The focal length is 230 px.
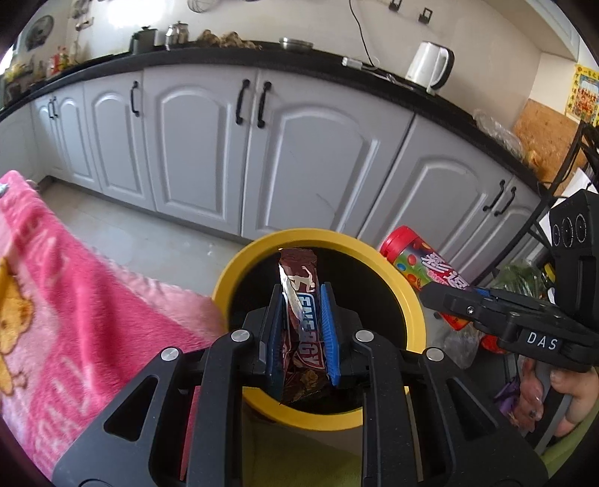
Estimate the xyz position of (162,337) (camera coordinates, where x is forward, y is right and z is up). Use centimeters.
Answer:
(14.7, -10.8, -7.8)

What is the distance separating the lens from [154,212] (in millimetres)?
891

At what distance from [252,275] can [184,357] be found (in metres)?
0.236

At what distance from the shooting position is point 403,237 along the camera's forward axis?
16.0 cm

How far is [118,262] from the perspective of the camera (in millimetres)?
744

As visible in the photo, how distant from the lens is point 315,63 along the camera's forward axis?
0.401 m

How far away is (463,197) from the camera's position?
56.3 cm

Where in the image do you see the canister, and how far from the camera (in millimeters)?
(419,262), 147 millimeters

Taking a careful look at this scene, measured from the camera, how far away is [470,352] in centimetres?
62.4

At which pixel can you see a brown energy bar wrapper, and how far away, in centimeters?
(300, 300), 10.7 centimeters

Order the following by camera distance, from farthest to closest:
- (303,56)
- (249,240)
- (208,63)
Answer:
(249,240)
(208,63)
(303,56)

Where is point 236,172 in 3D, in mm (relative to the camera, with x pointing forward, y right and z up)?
(663, -191, 200)

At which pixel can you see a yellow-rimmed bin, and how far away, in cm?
[408,300], 29.3 cm

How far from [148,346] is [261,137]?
0.560 m

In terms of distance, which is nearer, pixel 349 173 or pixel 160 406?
pixel 160 406

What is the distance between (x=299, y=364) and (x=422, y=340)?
230 mm

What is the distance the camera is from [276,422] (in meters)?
0.165

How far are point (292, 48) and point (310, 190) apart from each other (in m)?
0.606

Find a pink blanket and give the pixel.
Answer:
(75, 300)

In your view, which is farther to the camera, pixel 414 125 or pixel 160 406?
pixel 414 125

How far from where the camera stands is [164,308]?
0.168m
